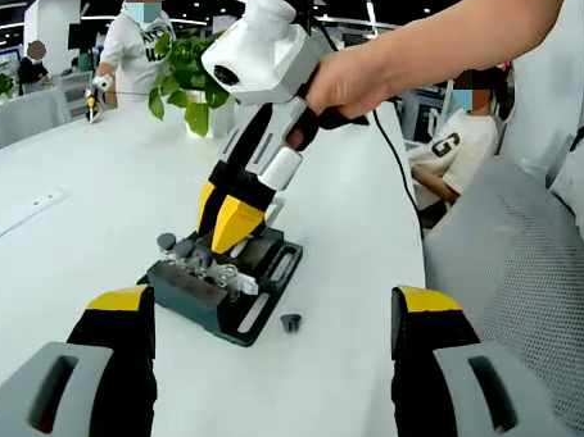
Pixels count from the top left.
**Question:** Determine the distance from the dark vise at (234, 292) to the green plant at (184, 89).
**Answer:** 554 mm

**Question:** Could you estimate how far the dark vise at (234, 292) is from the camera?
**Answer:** 232 mm

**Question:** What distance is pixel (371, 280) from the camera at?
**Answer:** 306 mm

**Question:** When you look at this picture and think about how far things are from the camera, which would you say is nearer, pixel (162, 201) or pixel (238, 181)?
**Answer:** pixel (238, 181)

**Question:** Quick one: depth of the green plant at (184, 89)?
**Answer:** 574 mm

